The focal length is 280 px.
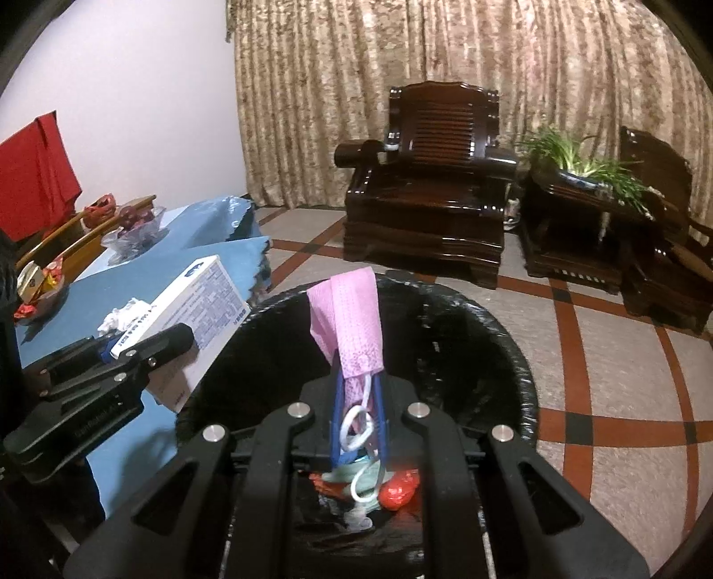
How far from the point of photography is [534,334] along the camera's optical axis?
2.915 ft

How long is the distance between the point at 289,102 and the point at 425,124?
3.925 feet

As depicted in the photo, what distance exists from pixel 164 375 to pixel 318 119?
2.246 m

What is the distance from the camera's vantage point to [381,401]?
0.089 m

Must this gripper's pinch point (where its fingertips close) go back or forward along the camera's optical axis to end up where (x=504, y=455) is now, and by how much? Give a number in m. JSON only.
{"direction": "back", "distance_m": 0.072}

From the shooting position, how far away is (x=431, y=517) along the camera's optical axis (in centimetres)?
4.2

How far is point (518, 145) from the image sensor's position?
1.285 metres

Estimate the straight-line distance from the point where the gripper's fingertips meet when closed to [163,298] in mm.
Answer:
134

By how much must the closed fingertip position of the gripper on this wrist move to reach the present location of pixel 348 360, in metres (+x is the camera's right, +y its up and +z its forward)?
(-0.005, 0.007, -0.015)

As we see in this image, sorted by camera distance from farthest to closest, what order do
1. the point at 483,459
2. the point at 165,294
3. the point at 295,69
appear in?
1. the point at 295,69
2. the point at 165,294
3. the point at 483,459

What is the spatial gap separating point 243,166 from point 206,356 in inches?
107.14

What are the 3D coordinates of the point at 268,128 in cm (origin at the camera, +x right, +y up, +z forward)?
(-80.1, 145.6, 203.1)

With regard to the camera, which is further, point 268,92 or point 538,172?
point 268,92

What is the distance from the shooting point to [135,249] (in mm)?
638

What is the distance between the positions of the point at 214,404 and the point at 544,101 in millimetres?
1981

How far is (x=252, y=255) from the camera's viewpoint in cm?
50.1

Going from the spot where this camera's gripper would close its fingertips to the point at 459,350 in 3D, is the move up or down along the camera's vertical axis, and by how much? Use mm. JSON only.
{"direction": "down", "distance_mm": 31}

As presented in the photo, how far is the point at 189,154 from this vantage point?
5.656 feet

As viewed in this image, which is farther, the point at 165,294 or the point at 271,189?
the point at 271,189

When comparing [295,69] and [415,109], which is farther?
[295,69]

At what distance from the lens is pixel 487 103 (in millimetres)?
1183

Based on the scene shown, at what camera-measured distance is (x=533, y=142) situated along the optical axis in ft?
3.683

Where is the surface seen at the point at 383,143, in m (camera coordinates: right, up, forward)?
(0.149, 0.887, 1.460)

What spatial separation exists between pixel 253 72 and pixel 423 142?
1.725m

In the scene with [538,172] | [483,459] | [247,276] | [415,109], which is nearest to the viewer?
[483,459]

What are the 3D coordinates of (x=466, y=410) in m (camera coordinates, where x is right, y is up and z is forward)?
(0.132, -0.145, 0.294)

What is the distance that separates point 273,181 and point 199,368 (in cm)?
251.8
